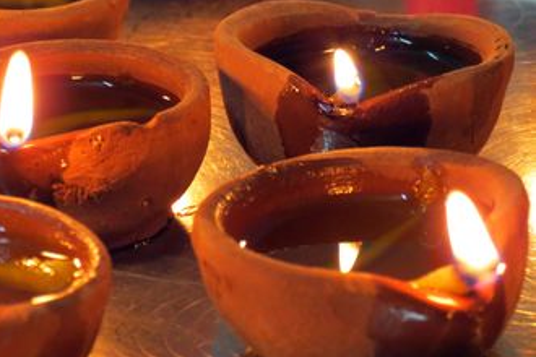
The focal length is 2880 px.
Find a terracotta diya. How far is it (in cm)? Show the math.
Location: (361, 81)
Edge pixels: (221, 75), (507, 81)
Size in the image = √((507 - 221)² + (81 - 75)²) = 286 px
Real size ≈ 6.2 cm
Distance from the camera = focal length × real size / size in the image = 2880 × 6.2 / 286 = 62.4 cm
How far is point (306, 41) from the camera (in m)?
0.64
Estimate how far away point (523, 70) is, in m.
0.69
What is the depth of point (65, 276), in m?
0.55
